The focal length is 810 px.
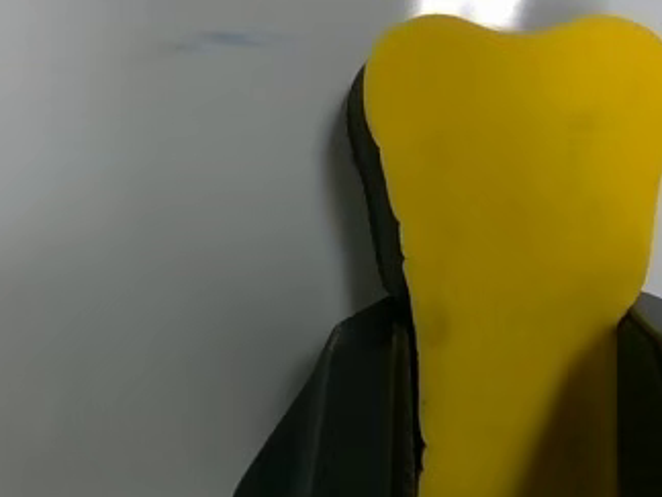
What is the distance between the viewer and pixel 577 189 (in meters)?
0.082

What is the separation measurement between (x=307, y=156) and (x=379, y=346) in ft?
0.102

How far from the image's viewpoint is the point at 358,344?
0.267ft

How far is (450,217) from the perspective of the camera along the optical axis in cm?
8.3

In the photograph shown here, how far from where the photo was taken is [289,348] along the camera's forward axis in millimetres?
106

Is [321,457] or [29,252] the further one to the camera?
[29,252]

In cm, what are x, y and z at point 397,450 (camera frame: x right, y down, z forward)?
(0.6, 1.7, 6.8)

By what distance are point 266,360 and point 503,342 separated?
1.37 inches

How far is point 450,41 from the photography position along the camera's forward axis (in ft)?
0.270

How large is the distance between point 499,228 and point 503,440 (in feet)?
0.075

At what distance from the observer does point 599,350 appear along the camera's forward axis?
0.275 feet

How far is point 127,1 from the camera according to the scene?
0.321ft

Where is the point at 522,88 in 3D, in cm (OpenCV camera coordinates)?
(2.0, -1.7, 8.2)

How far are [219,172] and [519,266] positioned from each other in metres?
0.040

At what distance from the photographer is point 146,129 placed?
100 millimetres

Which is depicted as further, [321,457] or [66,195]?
[66,195]
